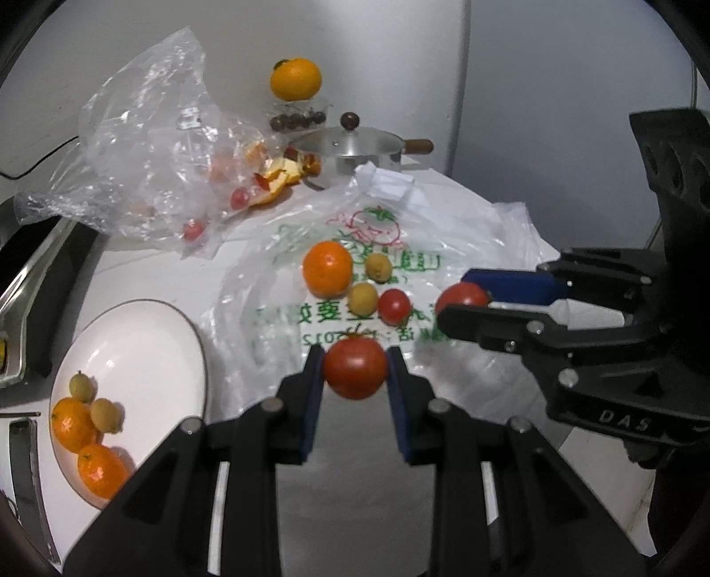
Camera distance of the red tomato at (355, 372)? Reply in plain English. From the lens, the red tomato at (355, 372) is about 0.105 m away.
the depth at the white plate at (147, 337)? Reply in plain English. Measured from the camera, the white plate at (147, 337) is 0.178 m away.
The point at (499, 123): how much farther than the point at (335, 424)? Reply in plain English. The point at (499, 123) is farther from the camera than the point at (335, 424) by 0.259 m.
